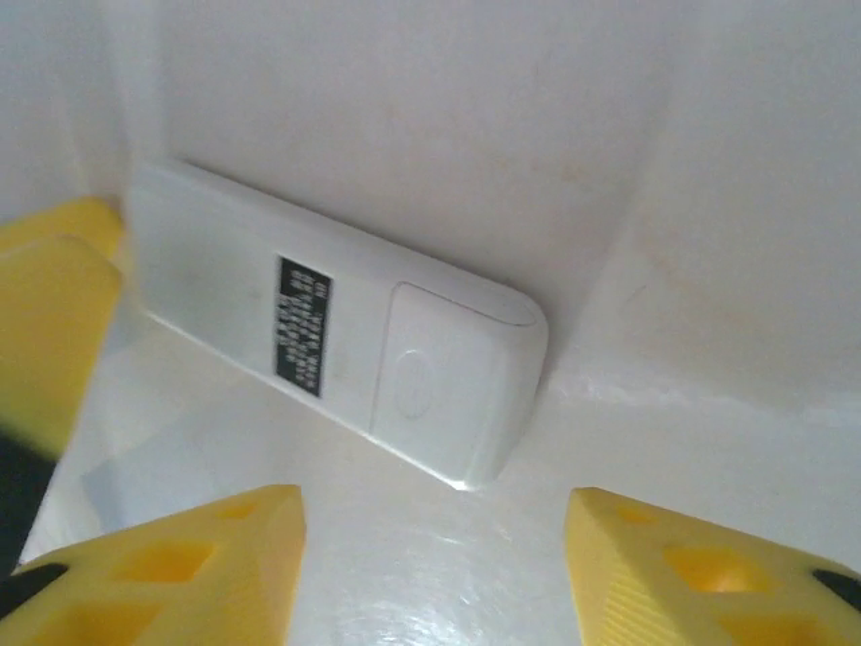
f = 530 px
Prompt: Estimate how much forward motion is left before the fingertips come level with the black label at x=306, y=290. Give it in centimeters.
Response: 5.8 centimeters

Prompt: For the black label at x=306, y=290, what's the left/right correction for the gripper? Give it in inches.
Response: Left by 1.3 inches

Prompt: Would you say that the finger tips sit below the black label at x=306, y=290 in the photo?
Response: Yes

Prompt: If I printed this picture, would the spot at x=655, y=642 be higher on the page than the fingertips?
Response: No

